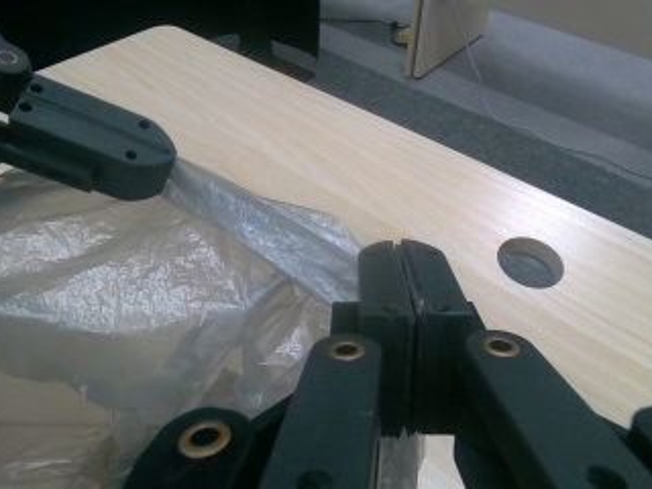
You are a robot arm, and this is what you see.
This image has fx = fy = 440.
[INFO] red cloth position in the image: Not in view.
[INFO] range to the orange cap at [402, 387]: No orange cap in view.
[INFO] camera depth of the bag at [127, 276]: 13.2 cm.
